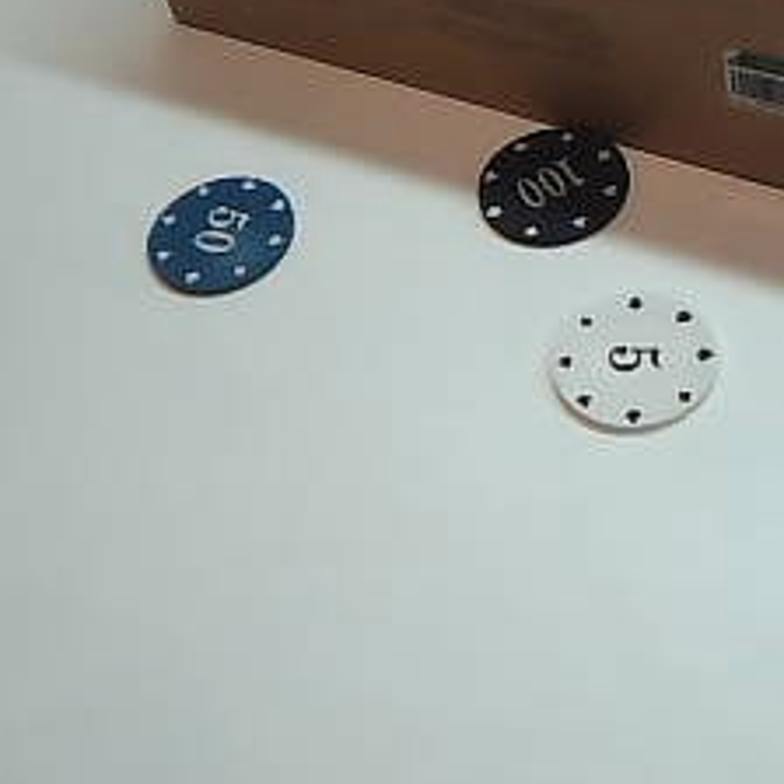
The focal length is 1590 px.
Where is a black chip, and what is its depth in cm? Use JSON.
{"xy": [554, 187], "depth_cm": 40.2}
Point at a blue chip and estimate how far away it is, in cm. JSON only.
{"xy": [229, 229], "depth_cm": 41.1}
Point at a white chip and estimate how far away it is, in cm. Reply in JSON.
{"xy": [631, 362], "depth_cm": 36.5}
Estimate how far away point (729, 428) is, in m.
0.352
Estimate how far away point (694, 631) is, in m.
0.323
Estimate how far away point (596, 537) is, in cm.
34.0
